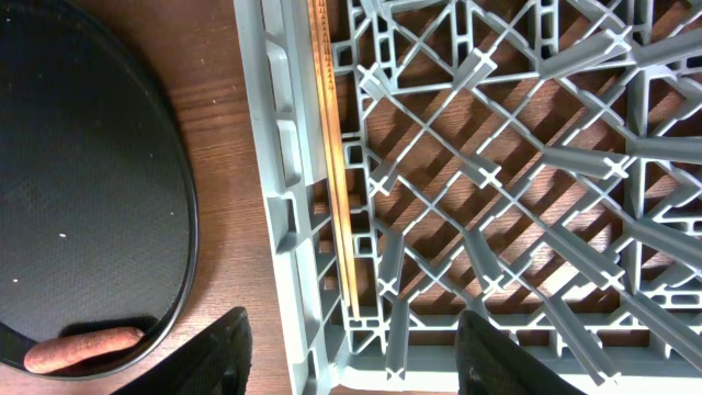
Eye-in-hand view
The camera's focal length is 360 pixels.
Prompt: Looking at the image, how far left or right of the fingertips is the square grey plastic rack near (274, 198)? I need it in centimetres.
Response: left by 3.9 cm

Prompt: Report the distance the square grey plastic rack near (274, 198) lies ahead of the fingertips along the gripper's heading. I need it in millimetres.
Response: 98 mm

